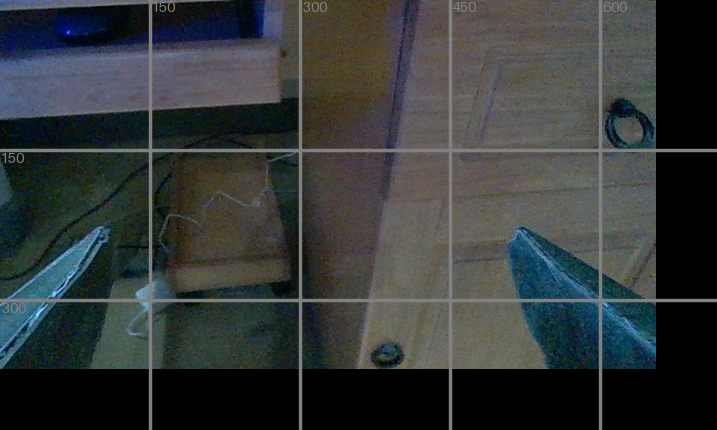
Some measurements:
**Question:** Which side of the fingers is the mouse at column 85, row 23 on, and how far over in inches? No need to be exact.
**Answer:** 5 inches to the left

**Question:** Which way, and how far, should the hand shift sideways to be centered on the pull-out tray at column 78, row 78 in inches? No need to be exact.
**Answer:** 6 inches to the left

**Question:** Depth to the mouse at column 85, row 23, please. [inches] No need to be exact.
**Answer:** Roughly 13 inches

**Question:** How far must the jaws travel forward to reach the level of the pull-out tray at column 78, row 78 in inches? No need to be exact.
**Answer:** Roughly 9 inches

